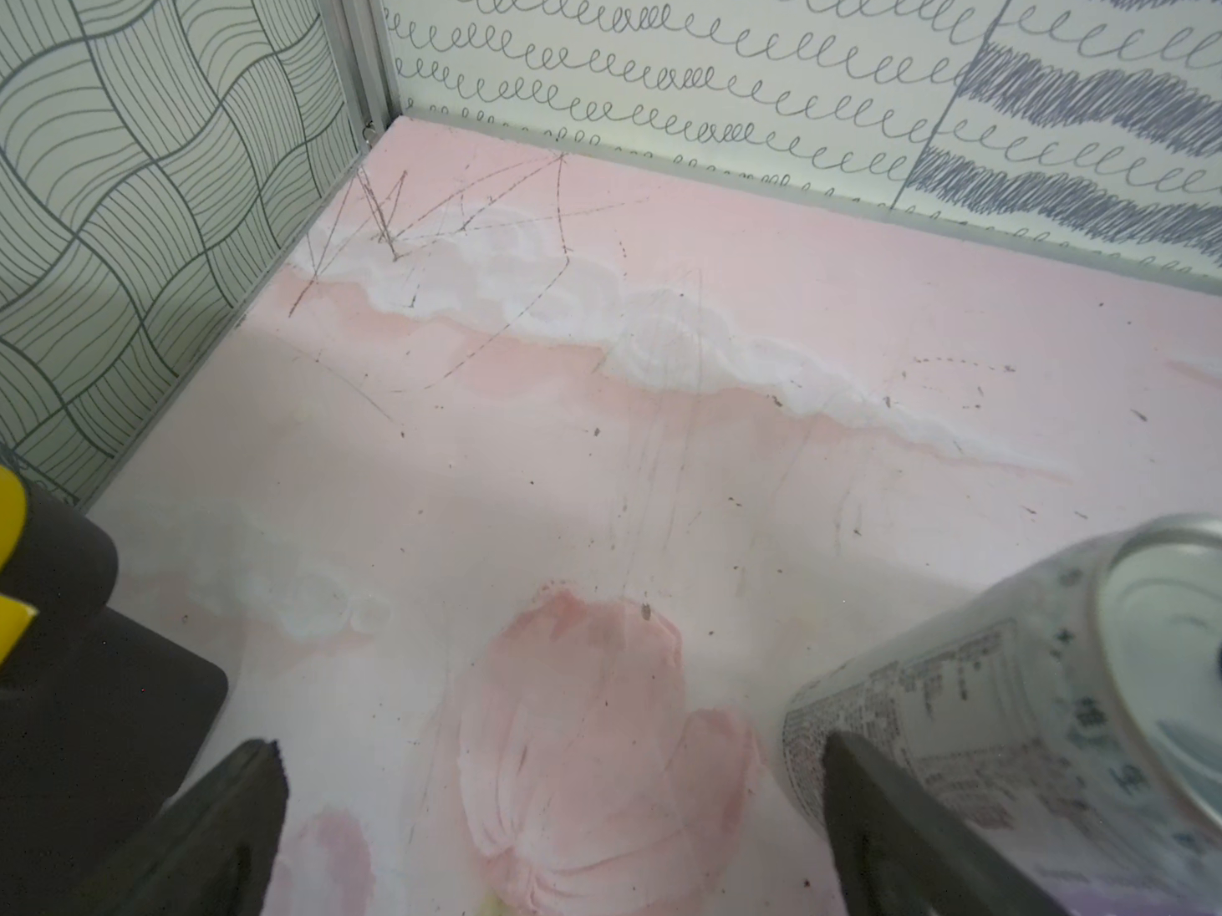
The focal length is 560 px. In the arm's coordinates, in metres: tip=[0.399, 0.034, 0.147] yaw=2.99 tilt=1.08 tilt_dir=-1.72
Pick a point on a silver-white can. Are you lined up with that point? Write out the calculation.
Silver-white can: pixel (1127, 712)
Spot straight below the gripper: (553, 821)
Gap right in the picture: about 0.087 m
Gap up in the picture: about 0.005 m
Picture right, in the arm's axes = (cos(yaw), sin(yaw)) = (cos(2.99), sin(2.99)) = (-0.989, 0.151)
Picture up, in the arm's axes = (-sin(yaw), cos(yaw)) = (-0.151, -0.989)
Move = gap right * picture right + gap up * picture up = 0.087 * (-0.989, 0.151) + 0.005 * (-0.151, -0.989) = (-0.087, 0.008) m
Target = tip + move = (0.399, 0.034) + (-0.087, 0.008) = (0.312, 0.042) m
Length of the move = sqrt((-0.087)^2 + 0.008^2) = 0.087 m
Lined up (within 0.02 m)? 0.087 >= 0.02, so no
